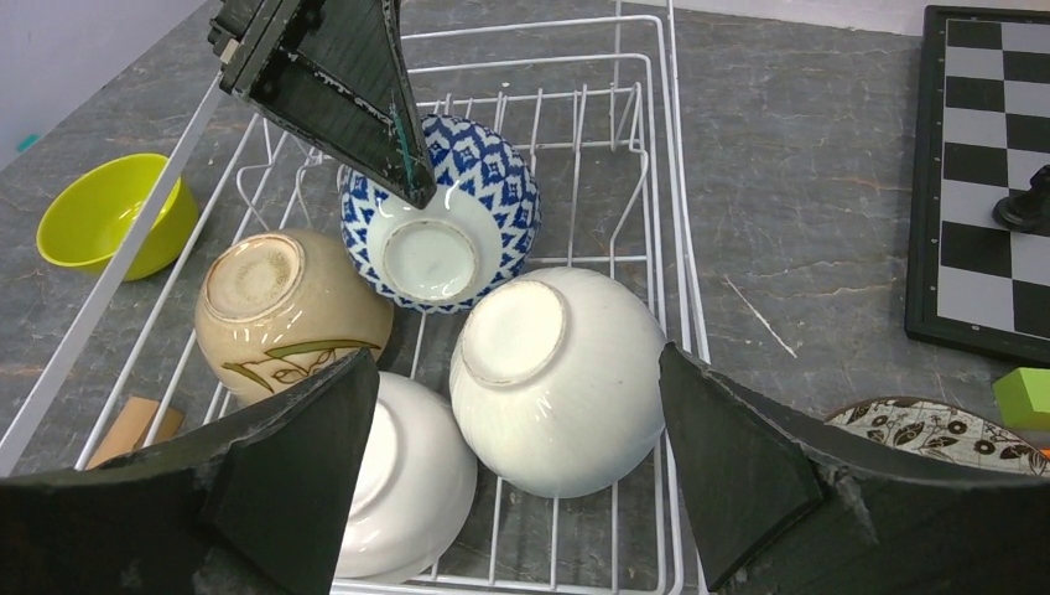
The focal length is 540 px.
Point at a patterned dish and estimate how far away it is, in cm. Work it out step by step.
Pixel: (435, 254)
Edge pixels: (358, 271), (524, 161)
Apparent span = sqrt((524 - 358)**2 + (271 - 161)**2) = 199 px
Physical span ~ 10.7 cm
Depth = focal length * physical span / apparent span = 540 * 10.7 / 199 = 29.0 cm
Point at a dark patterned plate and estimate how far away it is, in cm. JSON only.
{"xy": [920, 427], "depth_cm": 24.7}
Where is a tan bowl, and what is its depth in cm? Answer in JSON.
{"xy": [290, 310], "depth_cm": 28.8}
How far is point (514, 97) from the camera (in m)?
0.467
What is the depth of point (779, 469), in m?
0.080
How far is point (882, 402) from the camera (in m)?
0.244
